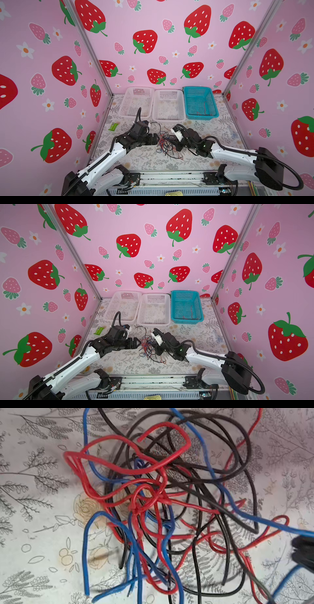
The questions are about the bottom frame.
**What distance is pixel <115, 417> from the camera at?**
22.0 centimeters

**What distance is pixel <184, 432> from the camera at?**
24.4 centimeters

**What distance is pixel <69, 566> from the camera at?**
21.2 centimeters

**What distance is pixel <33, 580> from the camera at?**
19.9 centimeters

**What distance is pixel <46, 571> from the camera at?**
20.3 centimeters

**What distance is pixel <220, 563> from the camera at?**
30.0 centimeters

